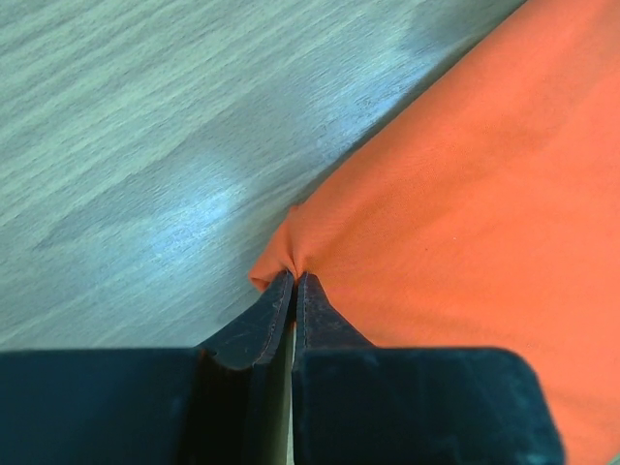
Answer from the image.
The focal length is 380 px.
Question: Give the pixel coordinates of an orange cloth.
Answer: <455, 194>

